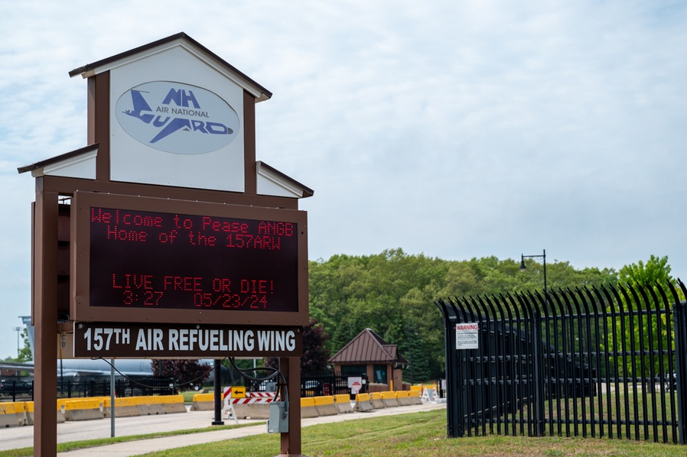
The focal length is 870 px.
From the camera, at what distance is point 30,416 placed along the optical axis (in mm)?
28952

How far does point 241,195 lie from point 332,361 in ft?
133

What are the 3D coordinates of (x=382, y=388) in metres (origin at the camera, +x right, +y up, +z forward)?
(2.14, -8.86, 48.15)

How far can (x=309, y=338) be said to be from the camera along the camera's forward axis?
62503 millimetres

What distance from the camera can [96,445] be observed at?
2042cm

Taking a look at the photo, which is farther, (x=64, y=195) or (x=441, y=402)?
(x=441, y=402)

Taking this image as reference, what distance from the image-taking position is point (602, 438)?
1354 cm

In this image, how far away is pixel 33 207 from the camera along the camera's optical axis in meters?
9.80

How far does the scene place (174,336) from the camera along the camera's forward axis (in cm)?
982

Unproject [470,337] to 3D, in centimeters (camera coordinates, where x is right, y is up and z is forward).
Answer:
(222, -190, 1520)

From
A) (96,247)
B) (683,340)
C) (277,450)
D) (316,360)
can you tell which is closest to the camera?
(96,247)

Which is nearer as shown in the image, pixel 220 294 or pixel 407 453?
pixel 220 294

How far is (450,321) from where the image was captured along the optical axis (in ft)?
52.3

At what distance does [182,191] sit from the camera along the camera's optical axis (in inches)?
411

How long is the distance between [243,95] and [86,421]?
22.0m

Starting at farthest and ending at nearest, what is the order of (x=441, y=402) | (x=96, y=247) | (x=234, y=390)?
(x=441, y=402) > (x=234, y=390) > (x=96, y=247)

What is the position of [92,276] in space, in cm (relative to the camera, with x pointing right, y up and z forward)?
(-265, -51, 919)

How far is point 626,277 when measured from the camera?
46849mm

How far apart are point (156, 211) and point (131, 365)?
69.8 m

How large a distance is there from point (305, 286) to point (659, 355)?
5.76 m

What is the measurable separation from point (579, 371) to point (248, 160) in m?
6.84

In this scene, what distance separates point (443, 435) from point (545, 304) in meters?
3.41

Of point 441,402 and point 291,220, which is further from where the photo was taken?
point 441,402
